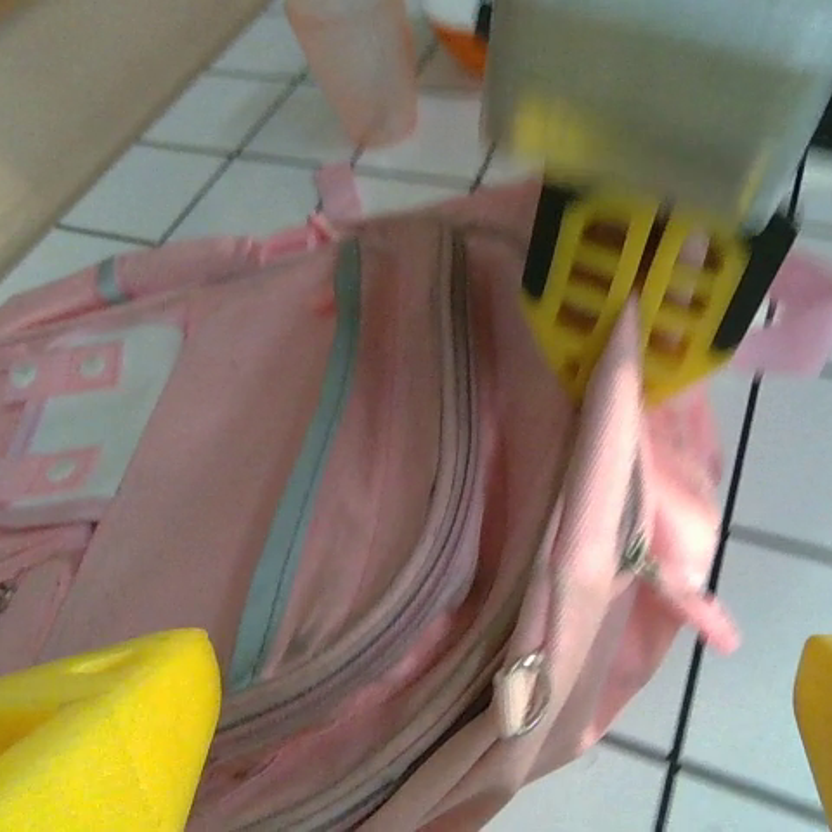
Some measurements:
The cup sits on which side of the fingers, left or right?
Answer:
left
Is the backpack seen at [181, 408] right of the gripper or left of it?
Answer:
left
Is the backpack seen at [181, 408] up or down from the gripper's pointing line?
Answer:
down
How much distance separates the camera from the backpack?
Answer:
around 12.4 inches
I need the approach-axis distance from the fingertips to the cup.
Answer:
around 16.6 inches
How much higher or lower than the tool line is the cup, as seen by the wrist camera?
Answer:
up 3.7 inches
